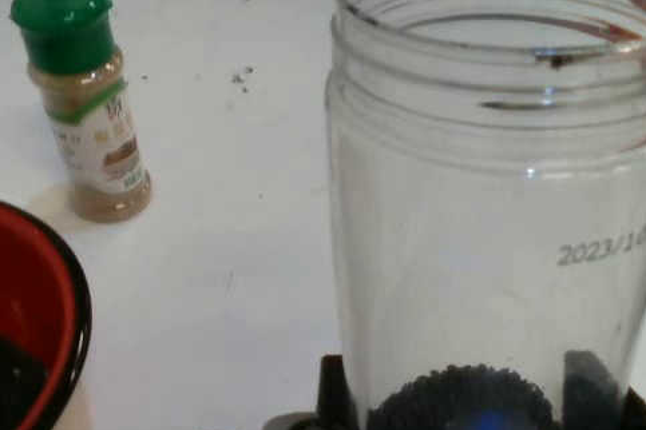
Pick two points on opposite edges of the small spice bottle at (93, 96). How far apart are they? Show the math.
Actual size ≈ 3.4 cm
Opposite edges: (46, 111), (126, 86)
Size in the image = √((126 - 46)² + (111 - 86)²) = 84 px
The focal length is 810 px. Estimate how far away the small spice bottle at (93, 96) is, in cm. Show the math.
Distance = focal length · actual size / size in the image = 810 · 3.4 / 84 = 32.8 cm
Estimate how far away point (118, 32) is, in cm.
49.7
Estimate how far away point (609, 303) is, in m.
0.130
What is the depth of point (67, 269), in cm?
26.7
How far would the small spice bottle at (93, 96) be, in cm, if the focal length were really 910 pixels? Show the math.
Distance = focal length · actual size / size in the image = 910 · 3.4 / 84 = 36.8 cm
